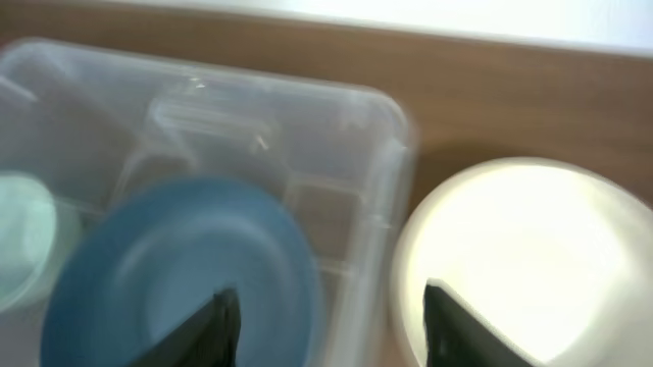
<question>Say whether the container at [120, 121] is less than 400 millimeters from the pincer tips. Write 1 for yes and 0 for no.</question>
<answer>1</answer>
